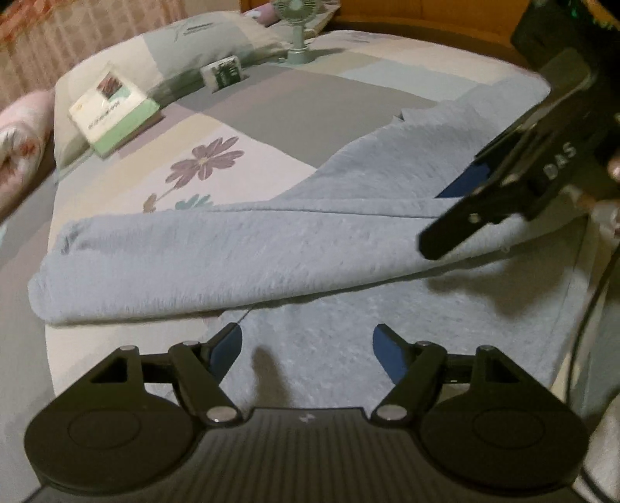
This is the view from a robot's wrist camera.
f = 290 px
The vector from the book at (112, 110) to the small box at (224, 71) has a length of 271 mm.
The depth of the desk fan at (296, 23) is 513 mm.
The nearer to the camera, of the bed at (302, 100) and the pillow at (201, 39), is the bed.
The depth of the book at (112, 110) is 476 mm.
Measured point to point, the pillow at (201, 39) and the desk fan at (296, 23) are 246 mm apart.
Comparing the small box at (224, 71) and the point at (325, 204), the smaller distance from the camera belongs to the point at (325, 204).
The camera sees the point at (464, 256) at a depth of 182 mm.
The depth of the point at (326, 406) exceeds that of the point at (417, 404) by 89 mm.
